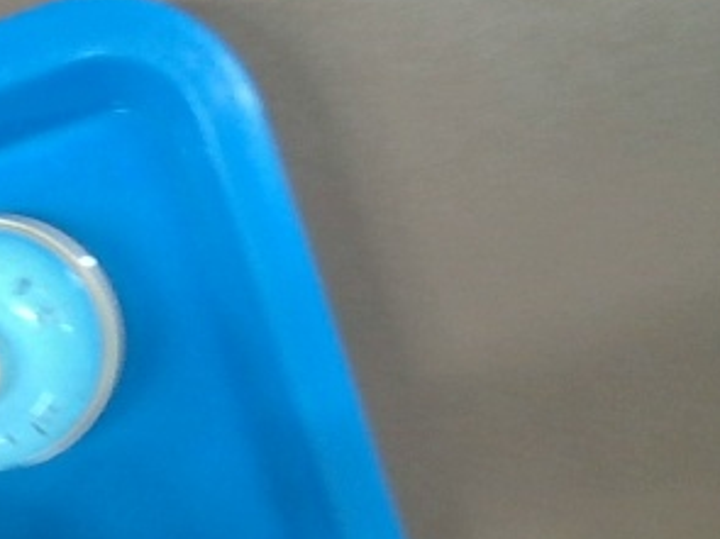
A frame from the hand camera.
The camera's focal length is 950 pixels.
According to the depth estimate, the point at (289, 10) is 9.3 inches from the camera.
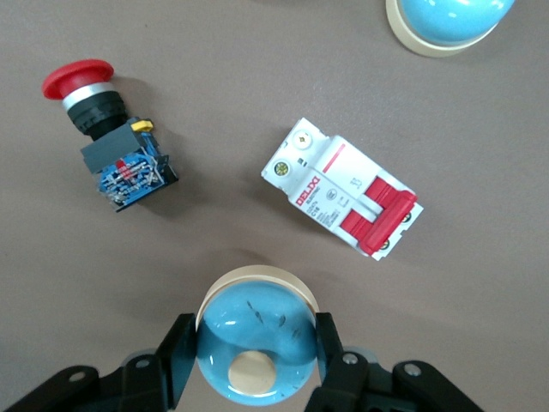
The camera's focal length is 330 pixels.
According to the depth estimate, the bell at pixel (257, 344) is 5.4 inches from the camera.
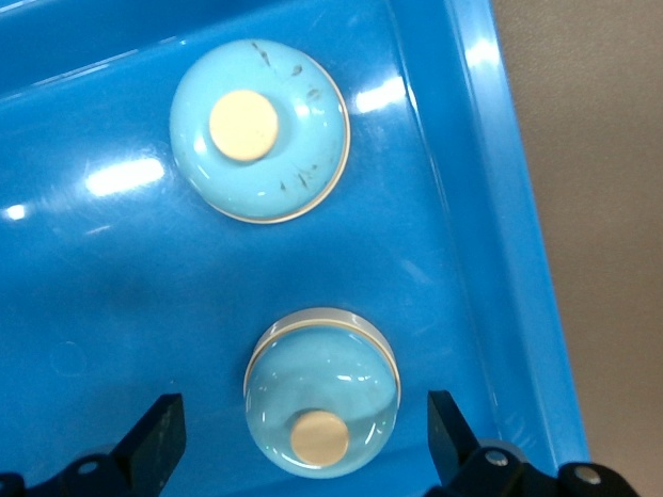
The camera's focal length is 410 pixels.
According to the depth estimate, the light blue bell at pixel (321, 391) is 5.7 inches from the camera.
